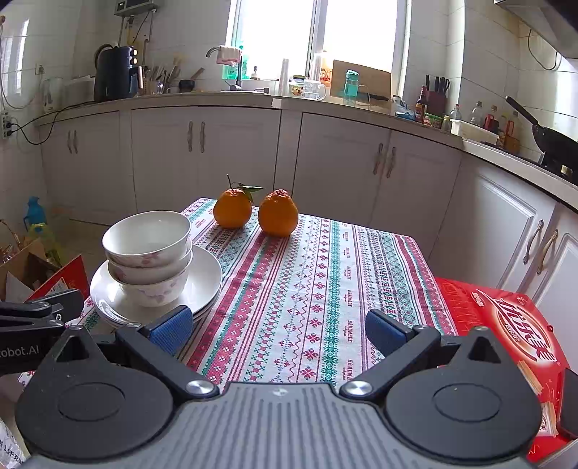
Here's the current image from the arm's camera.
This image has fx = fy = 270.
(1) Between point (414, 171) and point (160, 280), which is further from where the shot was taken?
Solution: point (414, 171)
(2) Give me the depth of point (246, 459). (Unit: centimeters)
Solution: 3.4
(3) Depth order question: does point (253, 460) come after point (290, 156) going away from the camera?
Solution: No
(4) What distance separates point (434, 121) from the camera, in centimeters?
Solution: 117.5
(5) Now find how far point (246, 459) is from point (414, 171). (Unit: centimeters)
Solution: 124.4
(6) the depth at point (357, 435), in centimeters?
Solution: 3.8
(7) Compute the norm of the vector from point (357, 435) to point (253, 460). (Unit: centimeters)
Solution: 1.9
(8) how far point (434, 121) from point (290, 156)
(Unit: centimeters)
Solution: 85.6
